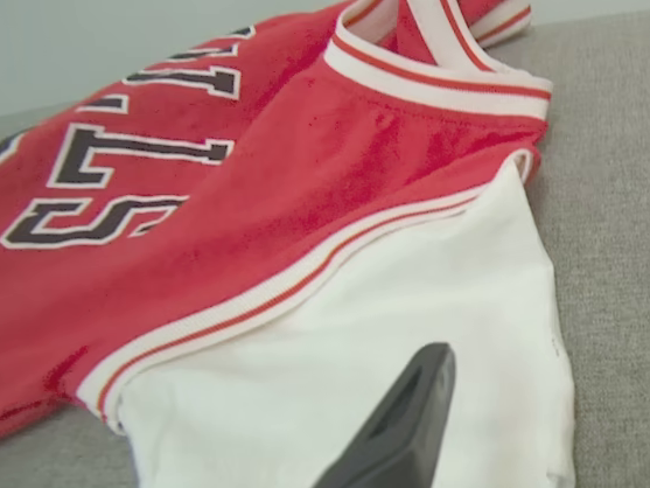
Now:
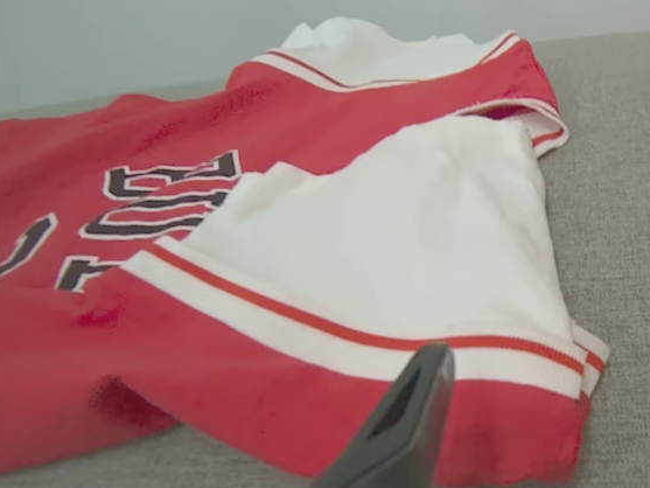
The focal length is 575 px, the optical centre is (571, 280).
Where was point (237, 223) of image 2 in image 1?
moved
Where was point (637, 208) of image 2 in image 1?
out of view
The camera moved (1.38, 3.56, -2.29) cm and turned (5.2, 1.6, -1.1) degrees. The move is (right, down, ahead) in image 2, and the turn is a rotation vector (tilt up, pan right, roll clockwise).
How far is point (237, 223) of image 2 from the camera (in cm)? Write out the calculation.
In image 1: it moved, so can't triangulate
Estimated depth ≈ 21.1 cm
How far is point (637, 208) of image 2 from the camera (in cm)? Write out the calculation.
In image 1: out of view, so can't triangulate
Estimated depth ≈ 21.4 cm
